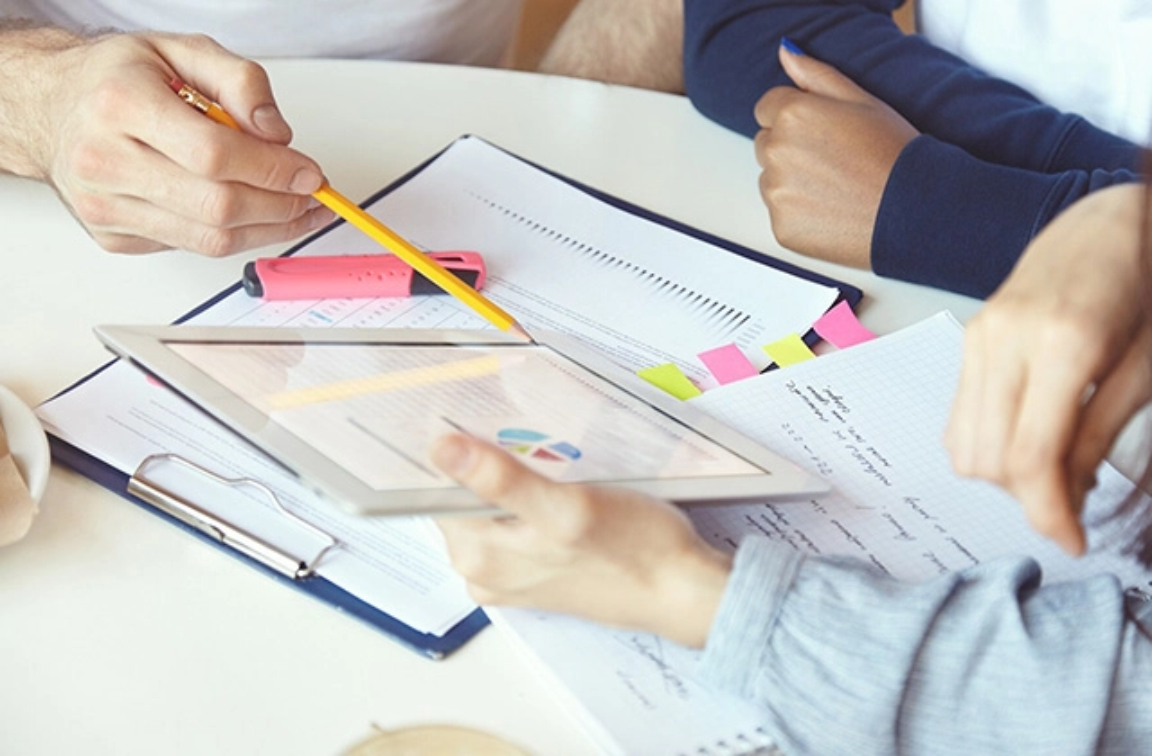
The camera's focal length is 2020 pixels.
**Give me the width of the pink highlighter, please. Measure in centimetres. Number only.**
1.7

**I need the length of the white tablet. Measure in centimetres. Number only.**
26.8

**Edge to edge, how wide is the yellow pencil? Measure in centimetres. Number only.**
0.7

